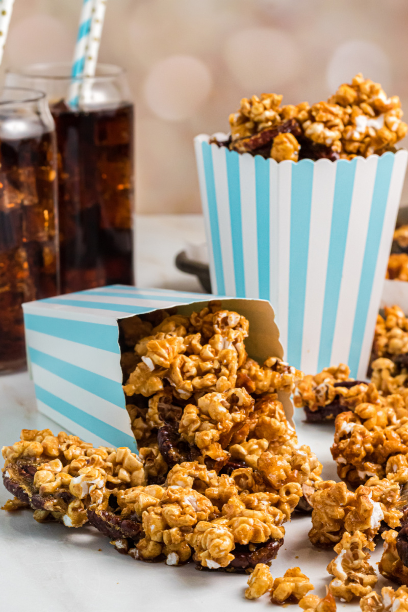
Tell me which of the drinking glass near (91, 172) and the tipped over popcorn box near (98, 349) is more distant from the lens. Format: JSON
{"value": "drinking glass"}

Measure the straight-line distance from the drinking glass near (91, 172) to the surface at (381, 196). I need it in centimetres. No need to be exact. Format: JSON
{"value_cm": 17}

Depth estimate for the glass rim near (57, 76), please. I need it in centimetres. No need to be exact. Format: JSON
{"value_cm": 60}

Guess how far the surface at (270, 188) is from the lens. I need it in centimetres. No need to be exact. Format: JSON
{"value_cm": 52}

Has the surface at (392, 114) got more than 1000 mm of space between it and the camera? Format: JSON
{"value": false}

